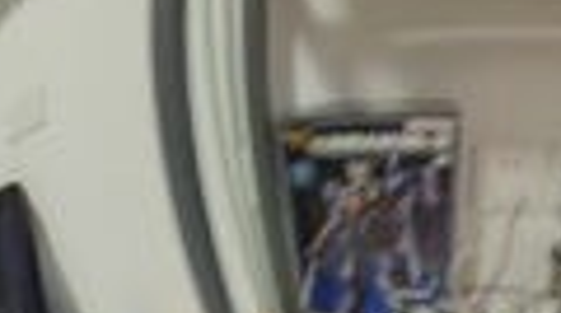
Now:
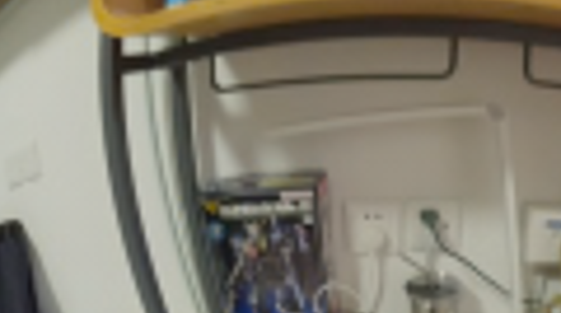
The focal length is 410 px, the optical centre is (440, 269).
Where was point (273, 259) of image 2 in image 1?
[385, 213]
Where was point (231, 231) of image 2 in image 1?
[325, 174]
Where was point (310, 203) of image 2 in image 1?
[450, 136]
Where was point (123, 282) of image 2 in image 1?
[151, 251]
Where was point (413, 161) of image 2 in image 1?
out of view
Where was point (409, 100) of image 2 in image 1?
out of view
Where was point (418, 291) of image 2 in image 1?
out of view
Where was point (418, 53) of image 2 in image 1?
out of view
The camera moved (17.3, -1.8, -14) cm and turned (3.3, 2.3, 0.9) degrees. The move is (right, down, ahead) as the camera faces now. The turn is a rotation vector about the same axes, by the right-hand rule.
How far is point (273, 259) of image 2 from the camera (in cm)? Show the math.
Same point in image 1: (385, 213)
Lens distortion: too large to triangulate
Depth by eye ~ 58.9 cm
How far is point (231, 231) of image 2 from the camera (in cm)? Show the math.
Same point in image 1: (325, 174)
Lens distortion: too large to triangulate
Depth by eye ~ 56.1 cm
